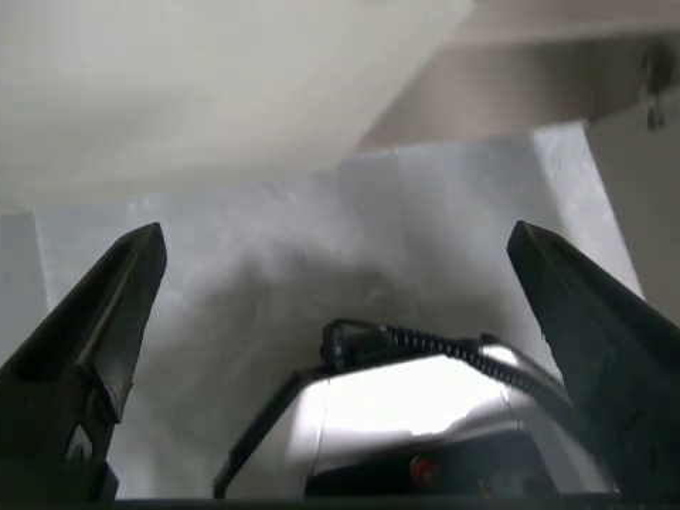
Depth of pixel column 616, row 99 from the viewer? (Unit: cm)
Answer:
64.8 cm
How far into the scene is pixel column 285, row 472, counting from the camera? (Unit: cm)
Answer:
46.6 cm
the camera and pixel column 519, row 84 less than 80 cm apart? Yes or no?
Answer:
Yes
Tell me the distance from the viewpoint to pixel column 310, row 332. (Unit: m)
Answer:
0.712 m
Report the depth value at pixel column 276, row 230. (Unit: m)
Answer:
0.693 m
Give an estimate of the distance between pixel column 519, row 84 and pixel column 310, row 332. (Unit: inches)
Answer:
17.8 in
